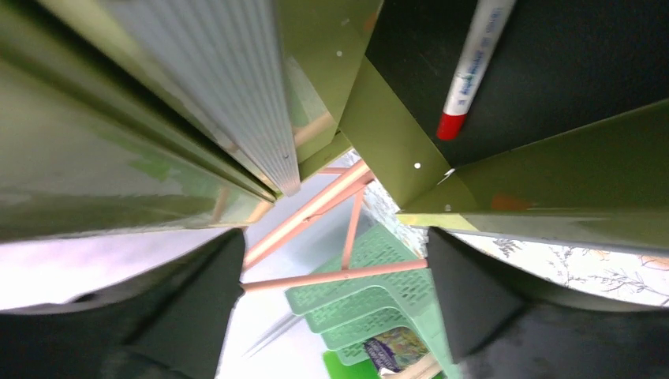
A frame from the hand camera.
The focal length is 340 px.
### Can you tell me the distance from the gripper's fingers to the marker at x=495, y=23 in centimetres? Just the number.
11

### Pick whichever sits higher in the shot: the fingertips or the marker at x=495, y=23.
the marker at x=495, y=23

